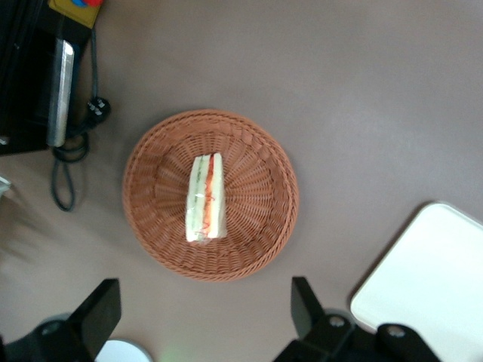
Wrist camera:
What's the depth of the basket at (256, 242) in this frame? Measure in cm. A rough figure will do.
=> 53 cm
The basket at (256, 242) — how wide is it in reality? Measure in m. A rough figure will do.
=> 0.29 m
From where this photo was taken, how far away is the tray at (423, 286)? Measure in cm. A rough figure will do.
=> 54 cm
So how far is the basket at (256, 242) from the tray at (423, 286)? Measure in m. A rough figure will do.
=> 0.32 m
